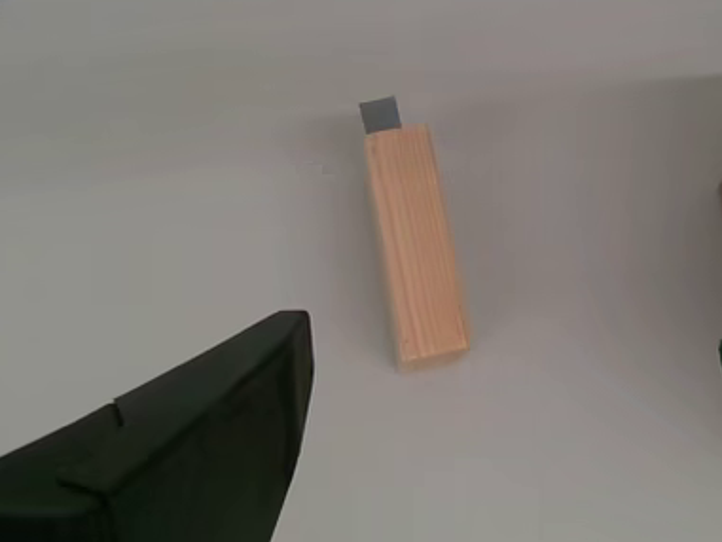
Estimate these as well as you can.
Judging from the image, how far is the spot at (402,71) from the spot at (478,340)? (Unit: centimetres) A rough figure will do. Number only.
18

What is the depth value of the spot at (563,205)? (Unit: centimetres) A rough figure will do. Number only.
45

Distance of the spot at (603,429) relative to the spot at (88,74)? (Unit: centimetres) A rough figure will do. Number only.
37

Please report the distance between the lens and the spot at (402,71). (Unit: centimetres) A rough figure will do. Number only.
47

